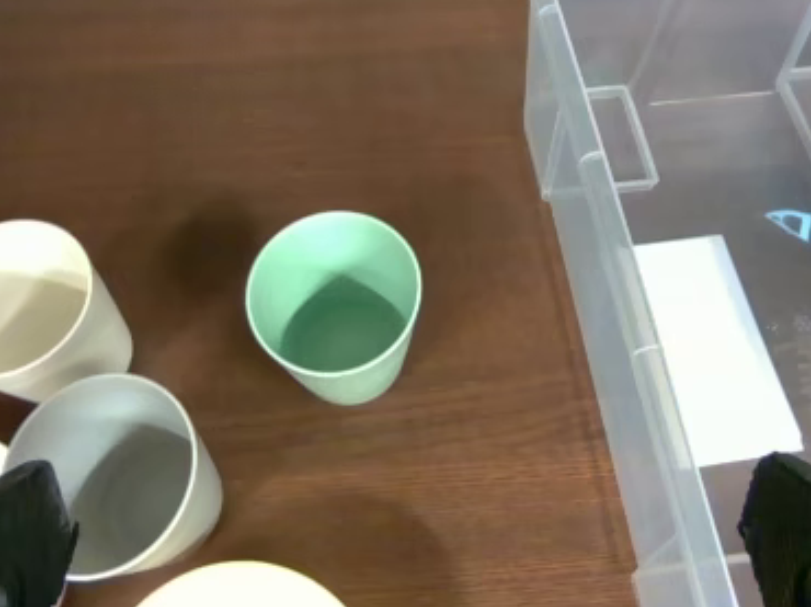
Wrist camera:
For the white plate at (240, 597) versus the mint cup in the camera frame, the vertical direction is down.
The sideways direction that takes the gripper toward the mint cup is left.
The gripper backs away from the white plate at (240, 597) by moving to the right.
